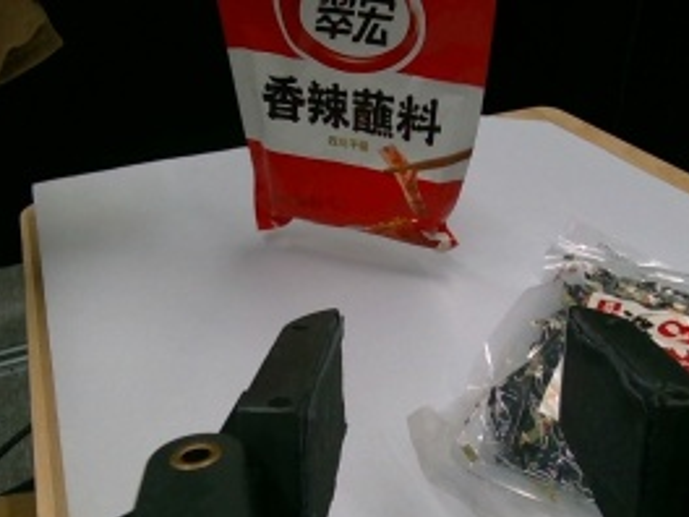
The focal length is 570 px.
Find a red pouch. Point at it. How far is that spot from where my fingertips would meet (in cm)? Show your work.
Where the fingertips would meet: at (451, 346), depth ≈ 11.2 cm
Red pouch: at (358, 71), depth ≈ 32.4 cm
Ahead = object depth - fingertip depth = 32.4 - 11.2 = 21.2 cm
Right of the fingertips ≈ -3.6 cm
Down from the fingertips ≈ -14.5 cm
Distance = √(ahead² + right² + down²) = √(21.2² + (-3.6)² + (-14.5)²) = 25.9 cm
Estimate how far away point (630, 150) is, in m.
0.598
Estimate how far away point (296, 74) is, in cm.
33.3
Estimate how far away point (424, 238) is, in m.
0.380
